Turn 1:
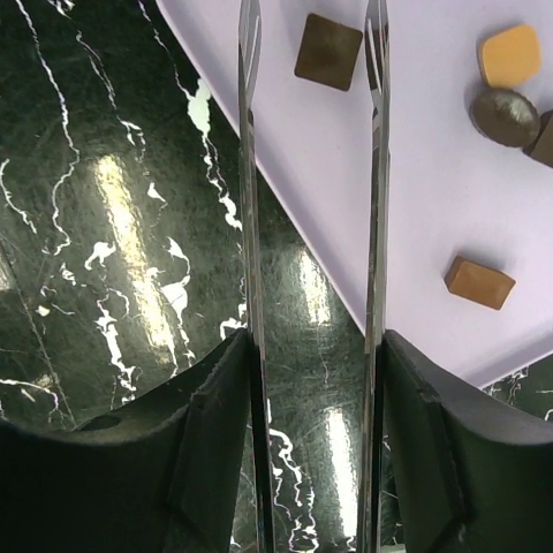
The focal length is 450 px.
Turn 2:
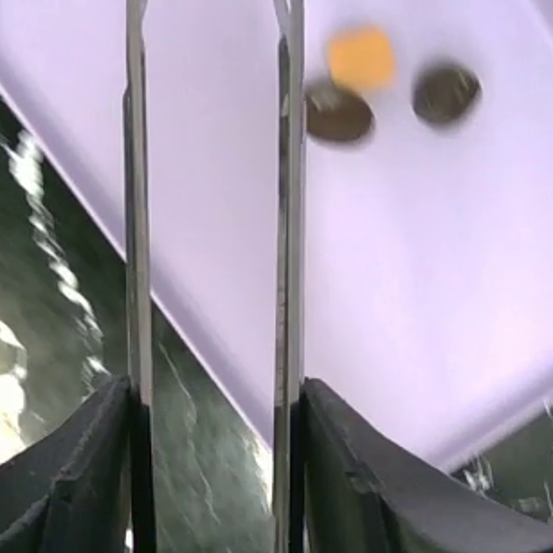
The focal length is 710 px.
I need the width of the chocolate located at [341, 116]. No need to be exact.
Looks like 1 inch.

